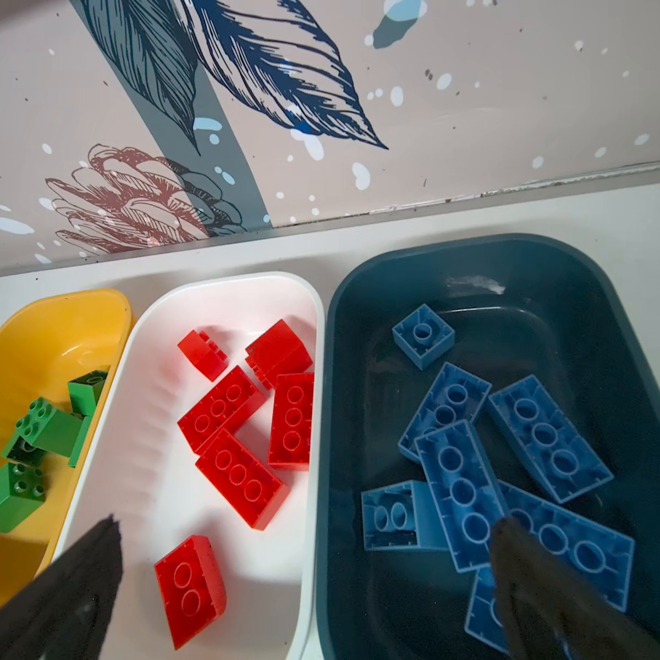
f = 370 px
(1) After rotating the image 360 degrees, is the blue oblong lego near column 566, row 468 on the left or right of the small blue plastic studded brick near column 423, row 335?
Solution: right
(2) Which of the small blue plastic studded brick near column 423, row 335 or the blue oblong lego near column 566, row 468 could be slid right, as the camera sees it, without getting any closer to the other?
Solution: the blue oblong lego
